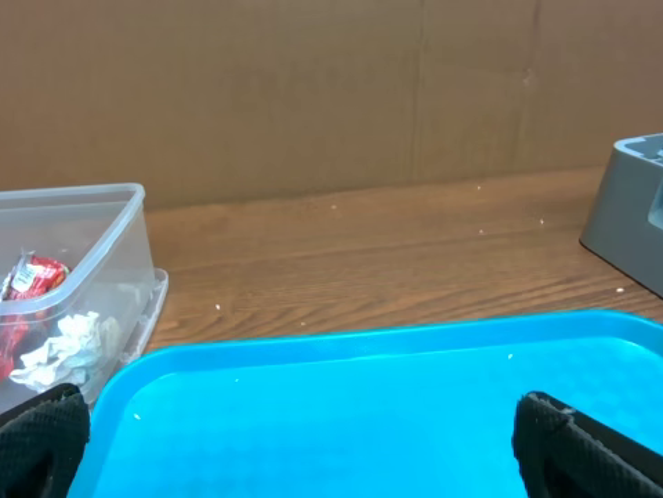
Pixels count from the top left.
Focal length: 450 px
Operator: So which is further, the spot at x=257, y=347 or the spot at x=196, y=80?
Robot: spot at x=196, y=80
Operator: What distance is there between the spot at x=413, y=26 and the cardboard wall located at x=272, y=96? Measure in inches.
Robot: 7.3
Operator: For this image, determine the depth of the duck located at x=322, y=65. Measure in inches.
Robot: Can't see any duck
